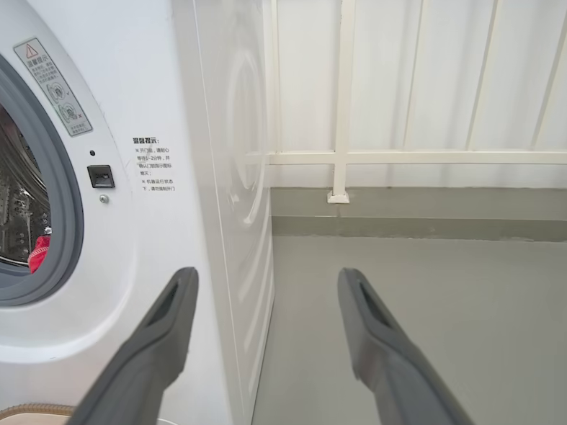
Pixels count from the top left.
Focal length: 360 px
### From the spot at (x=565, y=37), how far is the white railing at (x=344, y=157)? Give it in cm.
69

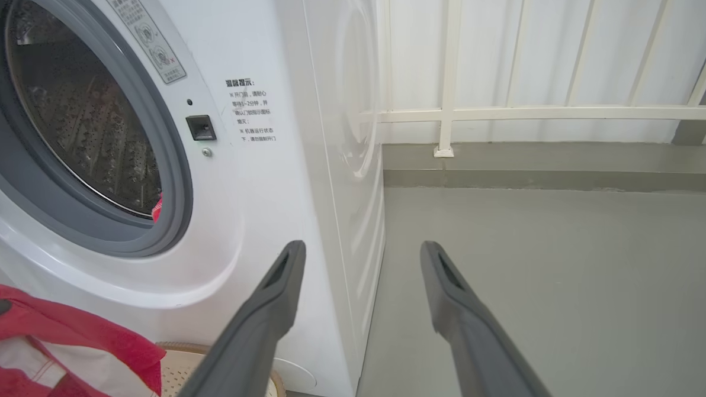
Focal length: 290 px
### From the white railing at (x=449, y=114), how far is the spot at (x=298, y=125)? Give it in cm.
103

